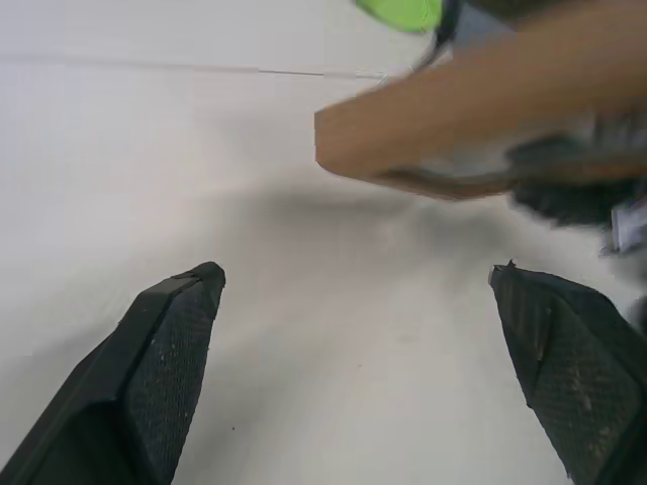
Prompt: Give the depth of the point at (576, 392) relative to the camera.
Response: 7 cm.

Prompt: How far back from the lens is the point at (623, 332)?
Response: 6 cm.

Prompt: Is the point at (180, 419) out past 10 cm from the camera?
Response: Nope.

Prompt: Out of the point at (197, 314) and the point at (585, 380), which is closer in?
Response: The point at (585, 380).

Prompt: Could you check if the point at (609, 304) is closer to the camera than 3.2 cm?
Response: Nope.

